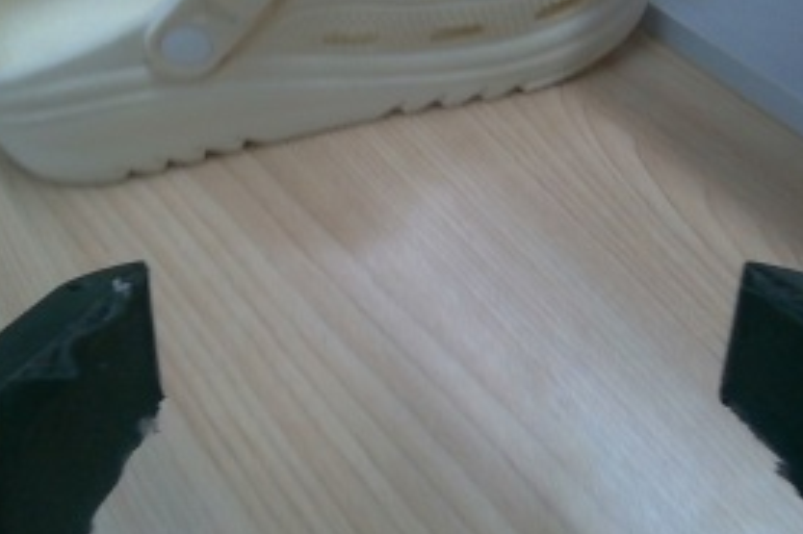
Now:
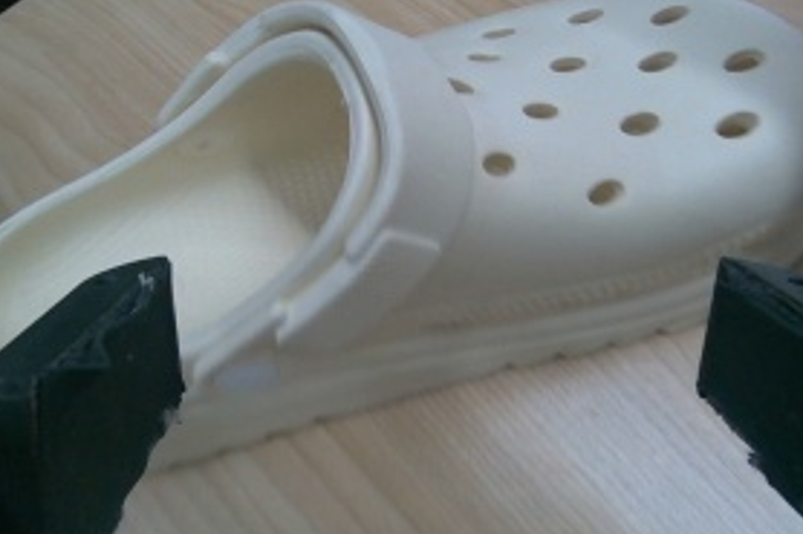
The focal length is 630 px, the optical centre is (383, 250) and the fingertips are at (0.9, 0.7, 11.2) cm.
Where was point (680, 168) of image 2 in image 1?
out of view
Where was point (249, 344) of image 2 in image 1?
[188, 2]
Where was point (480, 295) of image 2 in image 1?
[368, 1]
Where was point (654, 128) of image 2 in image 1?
out of view
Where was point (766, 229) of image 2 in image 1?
out of view
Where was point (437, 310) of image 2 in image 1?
[331, 12]
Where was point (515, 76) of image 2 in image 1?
out of view
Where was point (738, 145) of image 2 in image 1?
out of view
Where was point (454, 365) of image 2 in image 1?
[352, 95]
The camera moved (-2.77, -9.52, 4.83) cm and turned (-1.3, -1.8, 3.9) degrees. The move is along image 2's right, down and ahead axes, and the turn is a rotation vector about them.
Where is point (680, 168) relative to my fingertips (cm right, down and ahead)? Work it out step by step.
In image 1: out of view, so can't triangulate
Estimated depth ≈ 14.6 cm
Right of the camera = (x - centre x) × depth / focal length = (680 - 383) × 14.6 / 630 = 6.9 cm
Down from the camera = (y - centre y) × depth / focal length = (168 - 250) × 14.6 / 630 = -1.9 cm
From the fingertips = (right, down, depth) - fingertips = (6.9, -1.9, 14.6) - (0.9, 0.7, 11.2) = (6.0, -2.6, 3.4) cm
Would the fingertips close on that exact spot? no
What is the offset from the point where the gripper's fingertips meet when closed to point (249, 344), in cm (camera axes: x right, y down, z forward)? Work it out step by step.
In image 1: (188, 2)
Lens distortion: small
Without the rotation = (188, 2) rotated by (1.3, 1.8, -3.9) degrees = (191, 1)
Parallax in y = 1 - 344 = -343 px
Pixels from centre = 1 - 250 = -249 px
Depth = (focal length × move down - pixels from centre × move ahead) / parallax = (630 × (-9.52) - (-249) × 4.83) / (-343) = (-5997.6 - (-1202.67)) / (-343) = -4794.93 / (-343) = 14.0 cm
Right of the camera = (x - centre x) × depth / focal length = (249 - 383) × 14.0 / 630 = -3.0 cm
Down from the camera = (y - centre y) × depth / focal length = (344 - 250) × 14.0 / 630 = 2.1 cm
From the fingertips = (right, down, depth) - fingertips = (-3.0, 2.1, 14.0) - (0.9, 0.7, 11.2) = (-3.9, 1.4, 2.8) cm
Would the fingertips close on that exact spot? no
